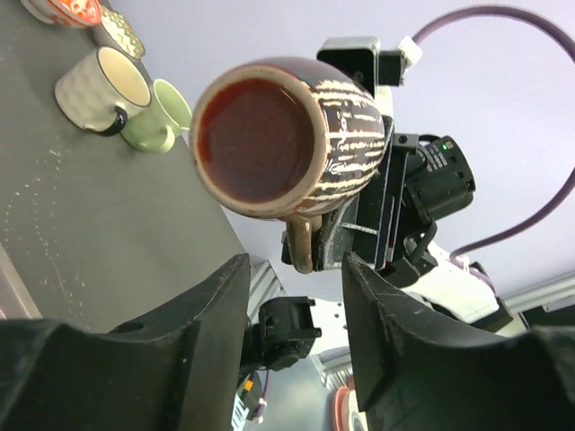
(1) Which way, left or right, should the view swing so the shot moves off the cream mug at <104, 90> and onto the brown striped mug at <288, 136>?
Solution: right
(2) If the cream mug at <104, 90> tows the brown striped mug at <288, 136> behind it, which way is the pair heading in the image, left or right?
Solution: left
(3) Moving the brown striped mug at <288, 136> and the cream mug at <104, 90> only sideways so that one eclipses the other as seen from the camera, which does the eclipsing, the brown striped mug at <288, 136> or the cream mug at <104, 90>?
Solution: the brown striped mug
